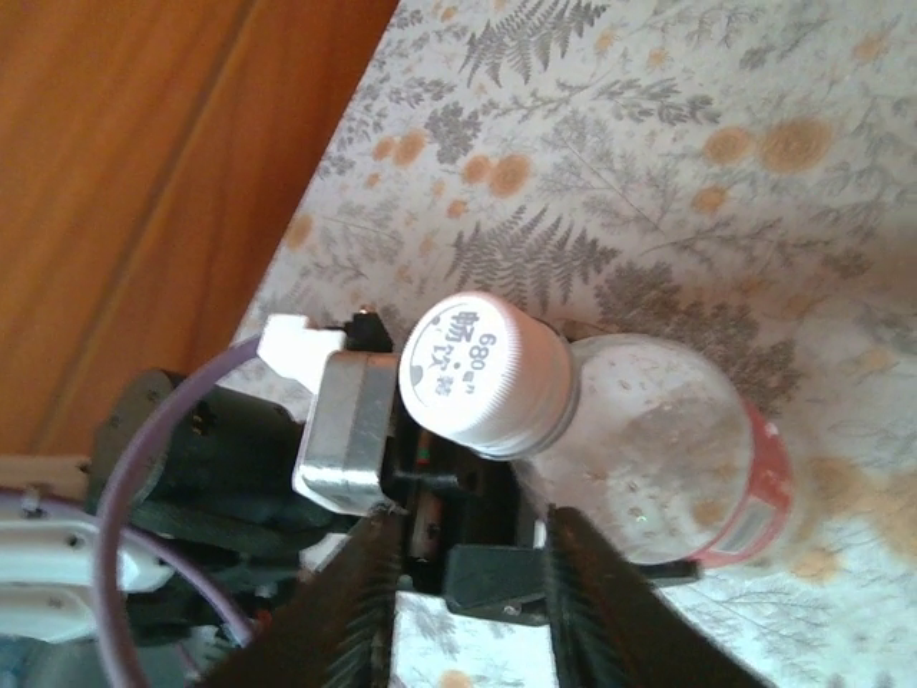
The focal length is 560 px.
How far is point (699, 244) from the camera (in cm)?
35.7
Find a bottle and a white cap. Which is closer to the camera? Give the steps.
Bottle: pixel (625, 429), depth ~ 14.4 cm
White cap: pixel (485, 373), depth ~ 10.3 cm
Comparison: 10.3 < 14.4
Closer: white cap
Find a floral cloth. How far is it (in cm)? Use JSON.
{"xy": [682, 171], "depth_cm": 37.8}
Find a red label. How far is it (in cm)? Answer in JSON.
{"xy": [755, 523], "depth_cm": 17.2}
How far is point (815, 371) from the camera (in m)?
0.297
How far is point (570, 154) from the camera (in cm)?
44.2
